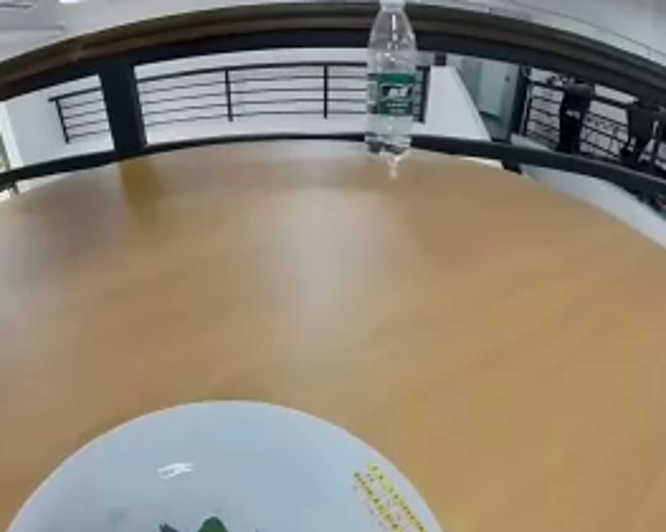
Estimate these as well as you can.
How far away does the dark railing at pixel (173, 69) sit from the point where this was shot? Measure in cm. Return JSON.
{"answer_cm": 514.4}

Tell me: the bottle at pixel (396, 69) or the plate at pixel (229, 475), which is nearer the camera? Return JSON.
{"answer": "plate"}

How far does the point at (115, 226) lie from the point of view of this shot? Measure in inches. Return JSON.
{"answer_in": 13.7}

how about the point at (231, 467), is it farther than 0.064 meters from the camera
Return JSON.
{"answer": true}

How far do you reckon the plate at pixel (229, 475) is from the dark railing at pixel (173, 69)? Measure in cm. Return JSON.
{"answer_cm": 619.6}

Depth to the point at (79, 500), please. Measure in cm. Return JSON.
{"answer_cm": 9.9}

